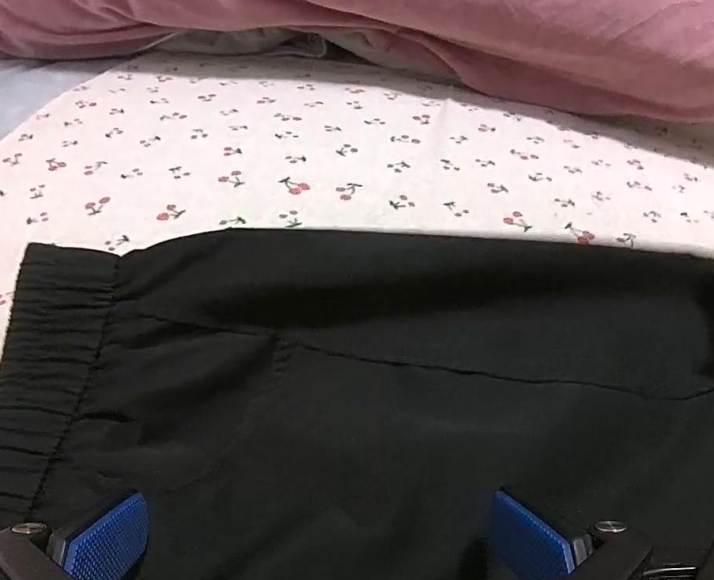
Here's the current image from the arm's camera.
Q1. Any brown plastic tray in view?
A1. Nope.

Q2. Does the surface at (x=311, y=279) sit beyond the 30 cm mark from the camera?
A2. Nope.

Q3. Is it the surface at (x=414, y=421) or the surface at (x=502, y=183) that's farther from the camera? Tell me briefly.
A3. The surface at (x=502, y=183).

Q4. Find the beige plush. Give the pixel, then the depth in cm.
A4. I'd need a view that shows the beige plush, and this one doesn't.

